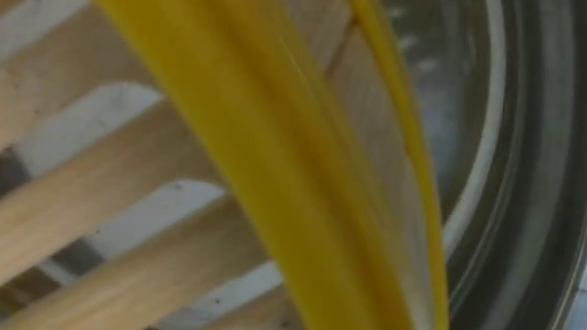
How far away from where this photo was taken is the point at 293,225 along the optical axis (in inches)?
2.79

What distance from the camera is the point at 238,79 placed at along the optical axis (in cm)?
6.8

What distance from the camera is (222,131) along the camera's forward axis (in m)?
0.07

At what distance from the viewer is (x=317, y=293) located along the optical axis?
73 millimetres
